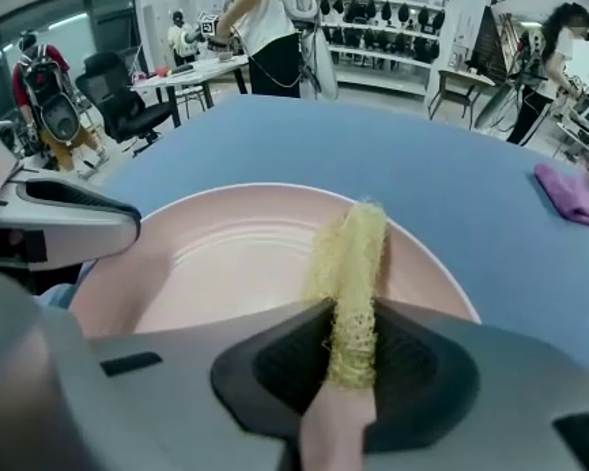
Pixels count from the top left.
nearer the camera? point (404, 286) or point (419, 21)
Point (404, 286), it seems.
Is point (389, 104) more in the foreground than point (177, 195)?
no
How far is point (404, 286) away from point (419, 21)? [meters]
It comes to 3.3 m.
